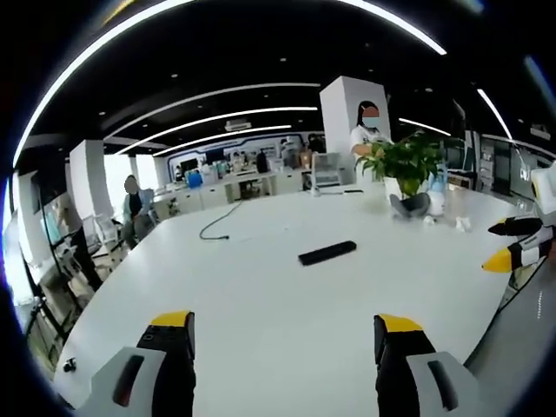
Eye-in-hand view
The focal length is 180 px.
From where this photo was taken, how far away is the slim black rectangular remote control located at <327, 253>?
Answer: 43.3 centimeters
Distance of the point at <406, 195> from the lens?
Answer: 63.5 centimeters
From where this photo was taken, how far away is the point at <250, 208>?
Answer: 95.9 centimeters
